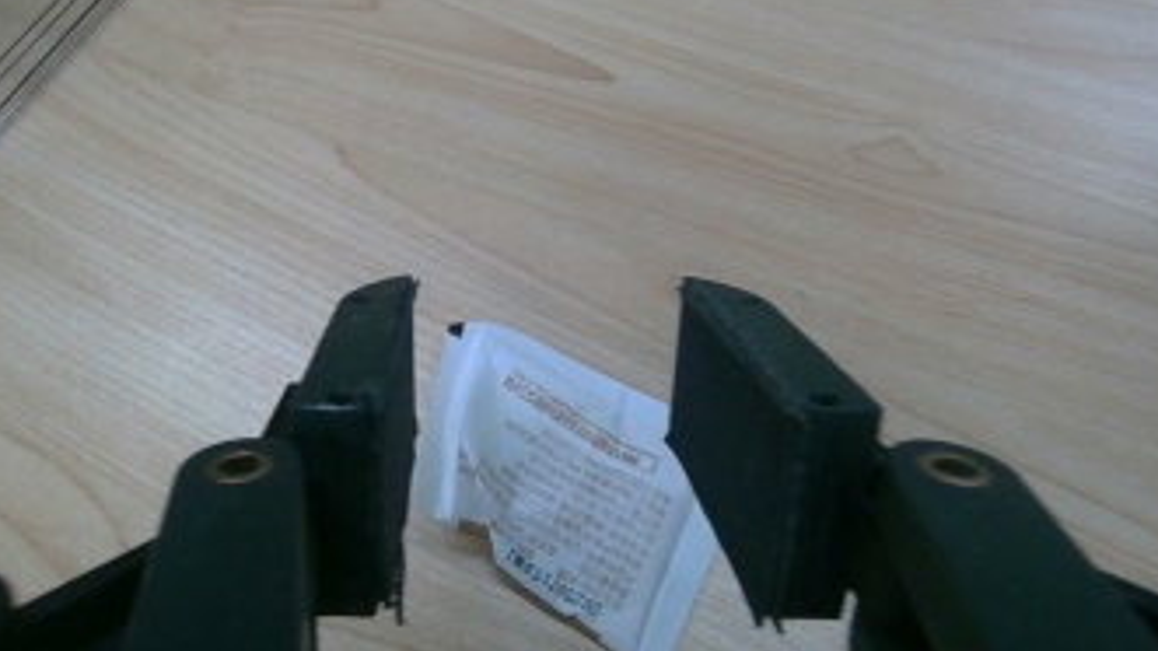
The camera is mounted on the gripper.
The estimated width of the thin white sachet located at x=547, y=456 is 2.5 inches.
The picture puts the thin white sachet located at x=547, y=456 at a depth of 5.9 inches.
